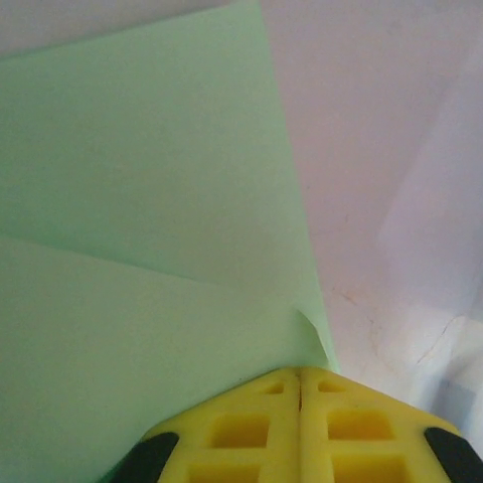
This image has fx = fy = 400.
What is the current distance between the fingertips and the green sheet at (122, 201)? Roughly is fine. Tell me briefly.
Something like 6 cm.
